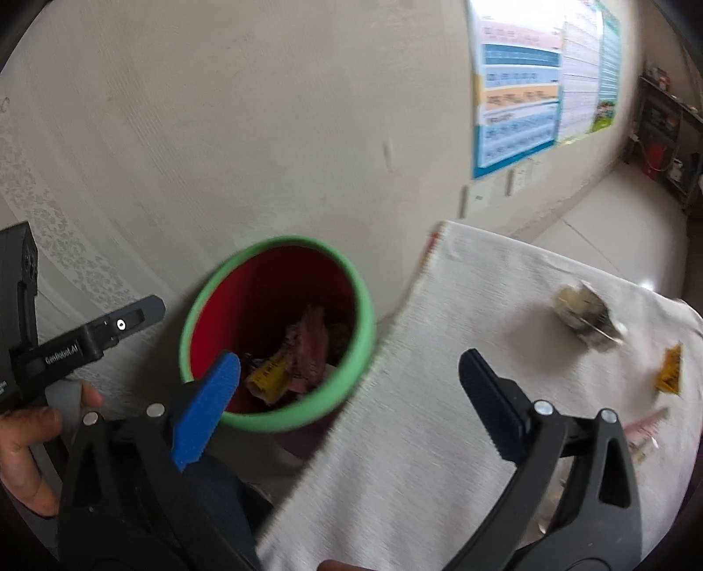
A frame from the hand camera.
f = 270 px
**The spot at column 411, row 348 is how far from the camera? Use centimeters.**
Around 25.9 cm.

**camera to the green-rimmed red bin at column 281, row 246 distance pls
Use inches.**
Maybe 13.8 in.

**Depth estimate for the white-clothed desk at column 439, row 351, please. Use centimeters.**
25.2 cm, roughly.

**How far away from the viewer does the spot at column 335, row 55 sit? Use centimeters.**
Looks like 23.8 cm.

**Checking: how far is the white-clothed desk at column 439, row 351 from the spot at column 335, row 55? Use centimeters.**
Close to 35.1 cm.

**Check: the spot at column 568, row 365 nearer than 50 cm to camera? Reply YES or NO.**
YES

